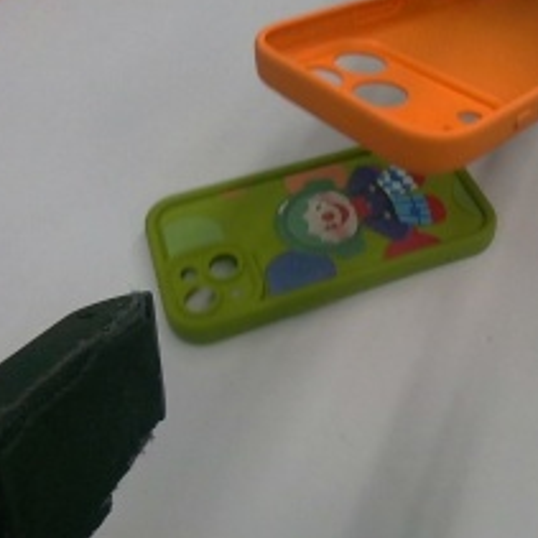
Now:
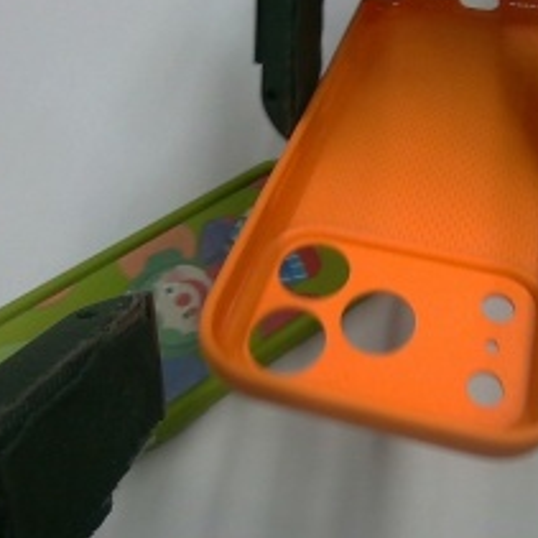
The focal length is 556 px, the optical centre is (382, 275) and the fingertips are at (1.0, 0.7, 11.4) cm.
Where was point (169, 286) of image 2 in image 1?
[319, 204]
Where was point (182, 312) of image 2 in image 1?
[325, 225]
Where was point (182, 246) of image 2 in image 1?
[336, 179]
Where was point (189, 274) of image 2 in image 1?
[337, 199]
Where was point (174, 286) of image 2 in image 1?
[323, 205]
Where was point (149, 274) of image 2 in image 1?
[305, 192]
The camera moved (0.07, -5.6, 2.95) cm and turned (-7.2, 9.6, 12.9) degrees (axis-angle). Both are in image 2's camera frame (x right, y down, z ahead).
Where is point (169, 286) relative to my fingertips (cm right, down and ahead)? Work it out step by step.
Same point in image 1: (319, 204)
Lens distortion: small
With the camera's turn undone = (319, 204) rotated by (7.2, -9.6, -12.9) degrees = (196, 156)
Shift in y = 156 - 286 = -130 px
Pixels from centre = 156 - 275 = -119 px
Depth = (focal length × move down - pixels from centre × move ahead) / shift = (556 × (-5.6) - (-119) × 2.95) / (-130) = (-3113.6 - (-351.05)) / (-130) = -2762.55 / (-130) = 21.3 cm
Right of the camera = (x - centre x) × depth / focal length = (169 - 382) × 21.3 / 556 = -8.2 cm
Down from the camera = (y - centre y) × depth / focal length = (286 - 275) × 21.3 / 556 = 0.4 cm
Offset = (right, down, depth) - fingertips = (-8.2, 0.4, 21.3) - (1.0, 0.7, 11.4) = (-9.2, -0.3, 9.9) cm
Is that point where the fingertips would close? no
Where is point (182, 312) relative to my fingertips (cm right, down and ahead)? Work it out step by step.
Same point in image 1: (325, 225)
Lens distortion: small
With the camera's turn undone = (325, 225) rotated by (7.2, -9.6, -12.9) degrees = (208, 177)
Shift in y = 177 - 312 = -135 px
Pixels from centre = 177 - 275 = -98 px
Depth = (focal length × move down - pixels from centre × move ahead) / shift = (556 × (-5.6) - (-98) × 2.95) / (-135) = (-3113.6 - (-289.1)) / (-135) = -2824.5 / (-135) = 20.9 cm
Right of the camera = (x - centre x) × depth / focal length = (182 - 382) × 20.9 / 556 = -7.5 cm
Down from the camera = (y - centre y) × depth / focal length = (312 - 275) × 20.9 / 556 = 1.4 cm
Offset = (right, down, depth) - fingertips = (-7.5, 1.4, 20.9) - (1.0, 0.7, 11.4) = (-8.5, 0.7, 9.5) cm
Is that point where the fingertips would close? no
